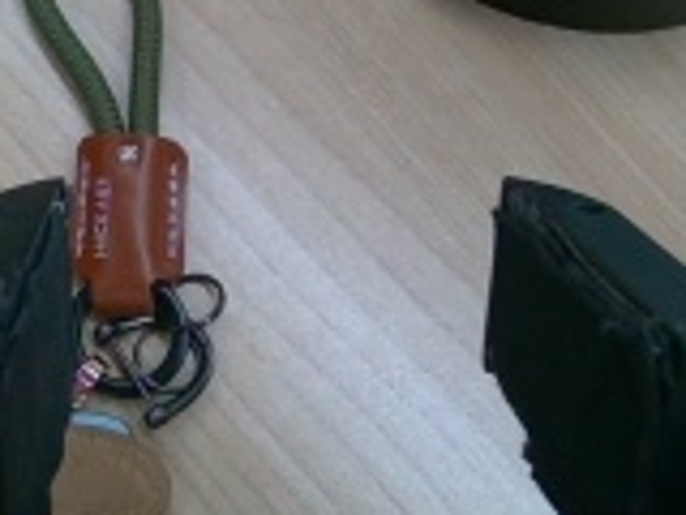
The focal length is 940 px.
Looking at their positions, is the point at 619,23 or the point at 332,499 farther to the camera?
the point at 619,23

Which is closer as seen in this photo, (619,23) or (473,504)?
(473,504)

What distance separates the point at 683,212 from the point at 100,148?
140mm

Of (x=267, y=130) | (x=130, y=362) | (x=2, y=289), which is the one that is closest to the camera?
(x=2, y=289)

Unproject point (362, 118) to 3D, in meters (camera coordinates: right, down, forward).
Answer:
(0.004, -0.034, 0.229)

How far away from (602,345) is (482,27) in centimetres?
17.1

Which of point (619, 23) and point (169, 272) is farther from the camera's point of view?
point (619, 23)

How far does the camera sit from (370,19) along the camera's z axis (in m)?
0.235

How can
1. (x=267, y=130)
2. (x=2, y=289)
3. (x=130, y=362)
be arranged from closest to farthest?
(x=2, y=289) → (x=130, y=362) → (x=267, y=130)

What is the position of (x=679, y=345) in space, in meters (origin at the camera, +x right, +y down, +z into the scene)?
(0.025, 0.006, 0.075)

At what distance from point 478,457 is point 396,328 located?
3.3 cm

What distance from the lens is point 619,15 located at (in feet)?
0.776

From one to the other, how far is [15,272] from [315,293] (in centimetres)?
14.0

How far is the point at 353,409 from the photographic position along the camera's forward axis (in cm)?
21.2

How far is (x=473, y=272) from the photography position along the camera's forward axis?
0.224 m

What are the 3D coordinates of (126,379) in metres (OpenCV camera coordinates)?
(-0.047, 0.026, 0.199)

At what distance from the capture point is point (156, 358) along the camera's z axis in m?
0.203

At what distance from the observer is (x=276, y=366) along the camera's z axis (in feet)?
0.692

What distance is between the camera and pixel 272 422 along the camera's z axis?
0.208m

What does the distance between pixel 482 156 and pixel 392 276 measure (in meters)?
0.038

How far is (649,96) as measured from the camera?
0.799 ft

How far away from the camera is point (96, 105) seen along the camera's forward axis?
0.213 metres
